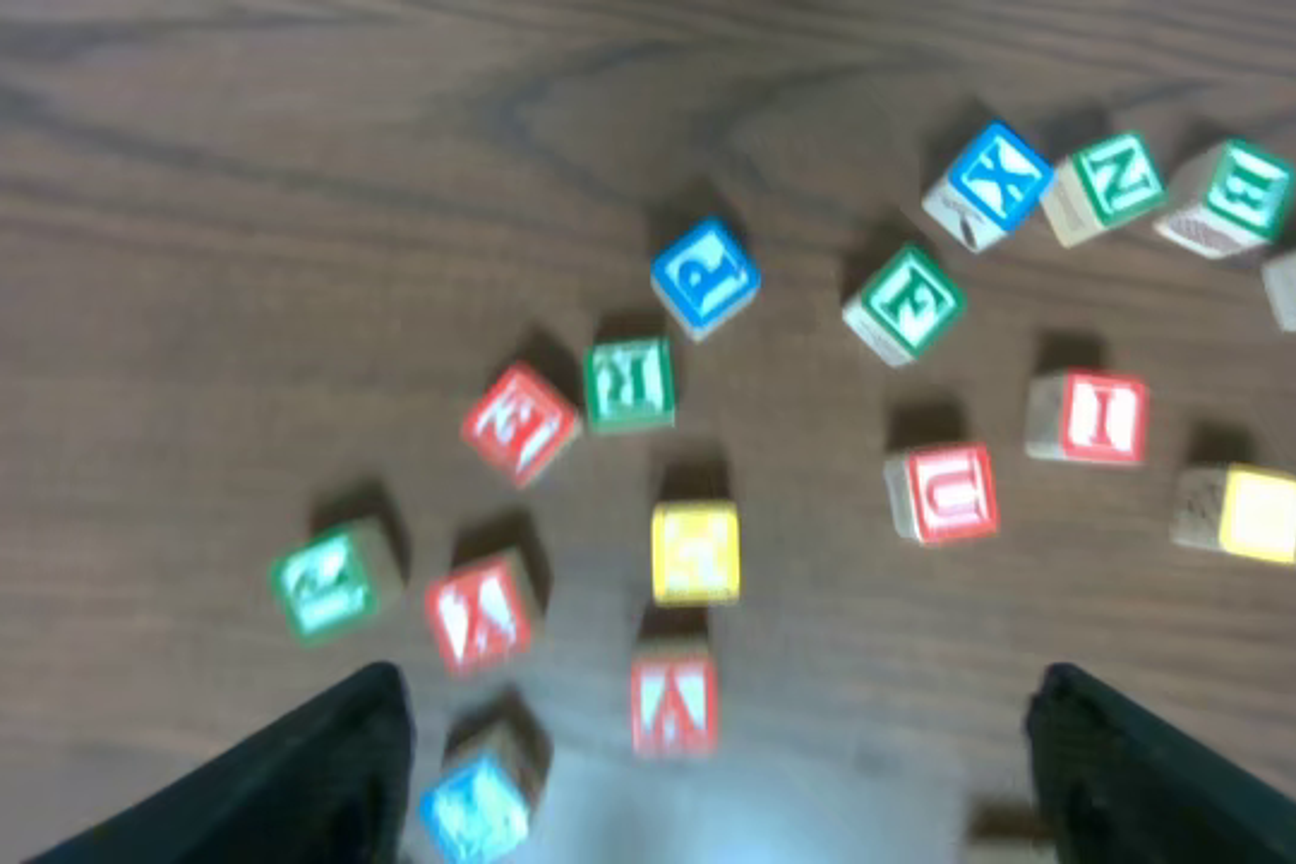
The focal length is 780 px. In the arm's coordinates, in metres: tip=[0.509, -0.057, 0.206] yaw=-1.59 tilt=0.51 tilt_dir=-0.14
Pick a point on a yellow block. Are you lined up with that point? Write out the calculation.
Yellow block: pixel (694, 531)
Where the gripper would land: (674, 555)
Offset right in the picture ≈ 0.008 m
Offset up in the picture ≈ 0.008 m
Picture right, in the arm's axes = (cos(yaw), sin(yaw)) = (cos(-1.59), sin(-1.59)) = (-0.019, -1.000)
Picture up, in the arm's axes = (-sin(yaw), cos(yaw)) = (1.000, -0.019)
Move = offset right × picture right + offset up × picture up = 0.008 × (-0.019, -1.000) + 0.008 × (1.000, -0.019) = (0.008, -0.008) m
Goal = tip + move = (0.509, -0.057) + (0.008, -0.008) = (0.517, -0.065) m
Length of the move = √(0.008² + (-0.008)²) = 0.011 m
Lined up (within 0.02 m)? 0.011 < 0.02, so yes
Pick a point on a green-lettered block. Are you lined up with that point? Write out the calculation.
Green-lettered block: pixel (630, 380)
Where the gripper would land: (674, 555)
Offset right in the picture ≈ -0.016 m
Offset up in the picture ≈ 0.061 m
Picture right, in the arm's axes = (cos(yaw), sin(yaw)) = (cos(-1.59), sin(-1.59)) = (-0.019, -1.000)
Picture up, in the arm's axes = (-sin(yaw), cos(yaw)) = (1.000, -0.019)
Move = offset right × picture right + offset up × picture up = -0.016 × (-0.019, -1.000) + 0.061 × (1.000, -0.019) = (0.061, 0.015) m
Goal = tip + move = (0.509, -0.057) + (0.061, 0.015) = (0.570, -0.042) m
Length of the move = √(0.061² + 0.015²) = 0.063 m
Lined up (within 0.02 m)? 0.063 ≥ 0.02, so no
